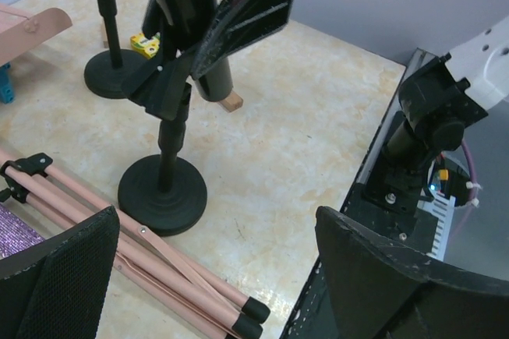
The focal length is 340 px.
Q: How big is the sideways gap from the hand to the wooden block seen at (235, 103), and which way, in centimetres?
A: Around 2.8 cm to the right.
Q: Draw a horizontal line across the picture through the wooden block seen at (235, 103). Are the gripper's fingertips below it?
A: Yes.
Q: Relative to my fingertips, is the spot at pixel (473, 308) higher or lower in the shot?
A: The spot at pixel (473, 308) is lower in the shot.
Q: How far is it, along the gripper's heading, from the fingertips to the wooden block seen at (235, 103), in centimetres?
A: Still 33.8 cm.
